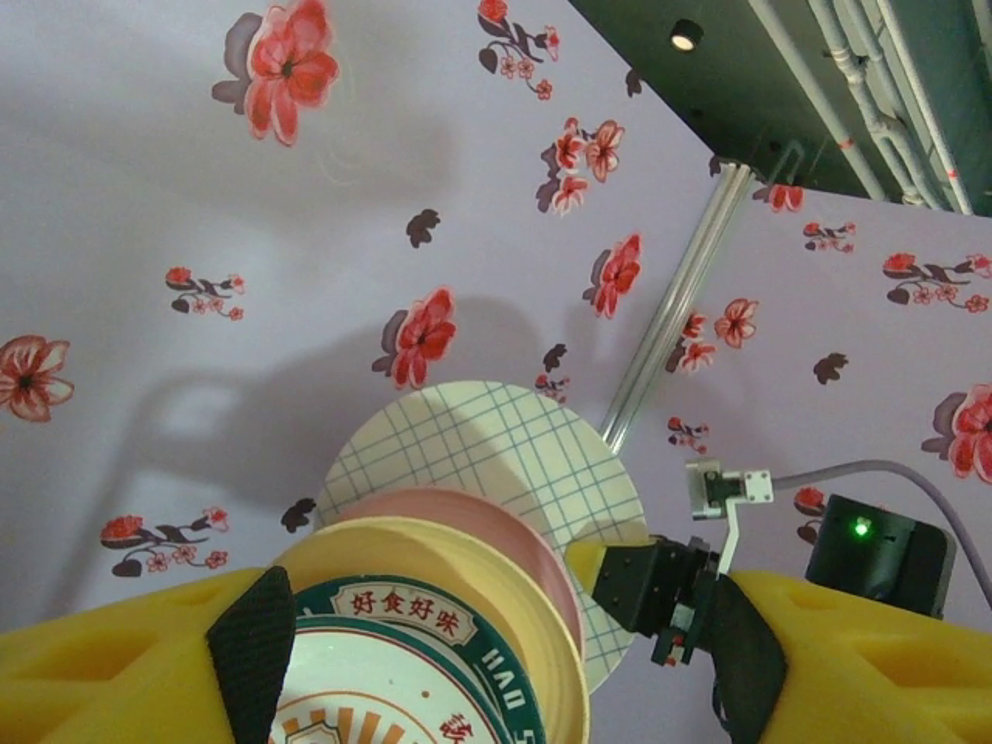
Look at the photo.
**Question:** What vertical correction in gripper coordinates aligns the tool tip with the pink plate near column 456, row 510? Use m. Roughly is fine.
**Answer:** down: 0.18

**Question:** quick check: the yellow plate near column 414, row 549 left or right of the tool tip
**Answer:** left

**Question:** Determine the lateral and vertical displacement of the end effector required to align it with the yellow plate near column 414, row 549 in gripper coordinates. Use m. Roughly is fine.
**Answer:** left: 0.05; down: 0.18

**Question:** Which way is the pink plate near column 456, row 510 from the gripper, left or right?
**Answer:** left

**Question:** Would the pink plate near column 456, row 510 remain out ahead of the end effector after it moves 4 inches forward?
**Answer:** Yes

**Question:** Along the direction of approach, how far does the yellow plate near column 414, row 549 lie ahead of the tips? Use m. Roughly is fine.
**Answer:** 0.18

